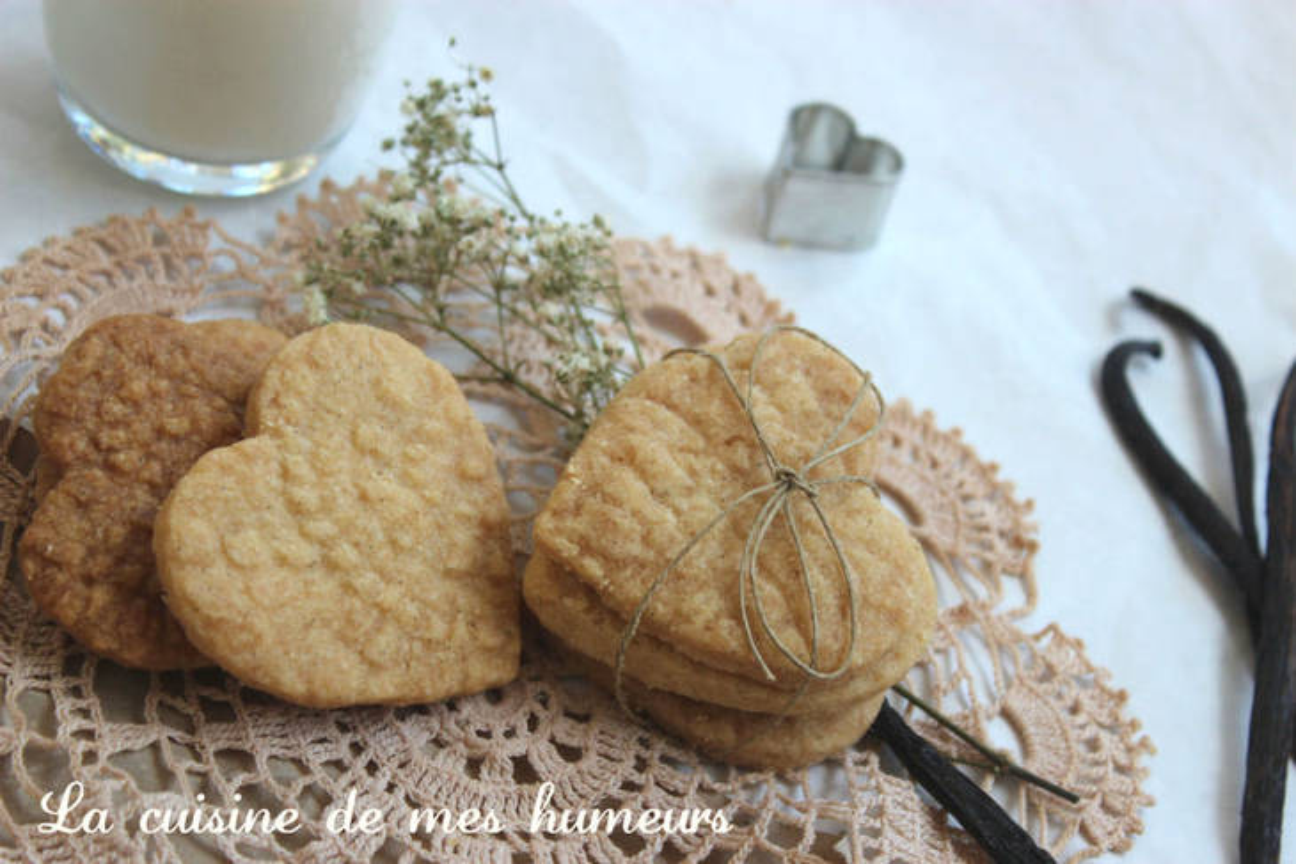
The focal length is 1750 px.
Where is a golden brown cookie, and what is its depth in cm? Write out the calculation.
Location: (709, 471)
Opposite edges: (592, 428), (932, 623)
Span in pixels = √((932 − 592)² + (623 − 428)²) = 392 px
Physical span ≈ 6.5 cm
Distance = focal length × physical span / span in pixels = 1750 × 6.5 / 392 = 29.0 cm
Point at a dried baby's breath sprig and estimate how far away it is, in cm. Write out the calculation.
Location: (480, 263)
Opposite edges: (384, 146), (615, 391)
Span in pixels = √((615 − 384)² + (391 − 146)²) = 337 px
Physical span ≈ 6.5 cm
Distance = focal length × physical span / span in pixels = 1750 × 6.5 / 337 = 33.8 cm
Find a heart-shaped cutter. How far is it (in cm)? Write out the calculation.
Location: (829, 181)
Opposite edges: (815, 245), (844, 112)
Span in pixels = √((844 − 815)² + (245 − 112)²) = 136 px
Physical span ≈ 3.1 cm
Distance = focal length × physical span / span in pixels = 1750 × 3.1 / 136 = 39.9 cm
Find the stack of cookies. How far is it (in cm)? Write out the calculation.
Location: (272, 511)
Opposite edges: (38, 437), (517, 593)
Span in pixels = √((517 − 38)² + (593 − 437)²) = 504 px
Physical span ≈ 8.1 cm
Distance = focal length × physical span / span in pixels = 1750 × 8.1 / 504 = 28.1 cm
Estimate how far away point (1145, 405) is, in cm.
39.7
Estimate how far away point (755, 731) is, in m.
0.287
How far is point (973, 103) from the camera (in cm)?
46.0
